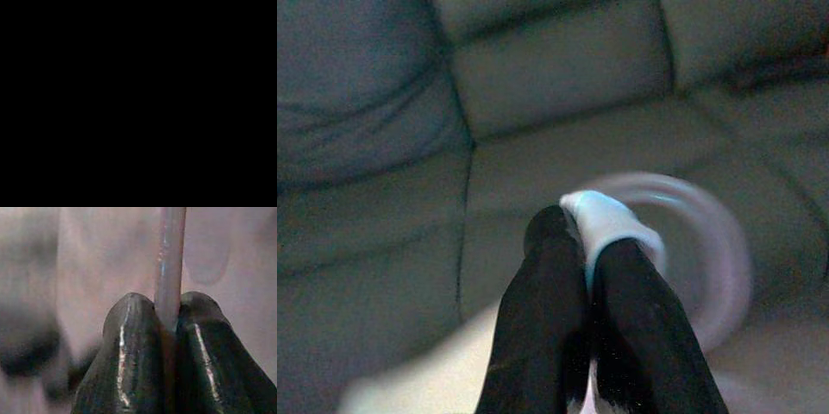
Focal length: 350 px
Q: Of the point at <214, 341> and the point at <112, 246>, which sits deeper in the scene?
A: point at <112, 246>
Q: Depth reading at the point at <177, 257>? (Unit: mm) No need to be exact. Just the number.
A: 84
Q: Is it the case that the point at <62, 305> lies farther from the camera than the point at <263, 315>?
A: Yes.
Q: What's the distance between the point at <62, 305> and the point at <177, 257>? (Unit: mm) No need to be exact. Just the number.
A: 744
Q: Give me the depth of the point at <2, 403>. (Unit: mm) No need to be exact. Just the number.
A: 774
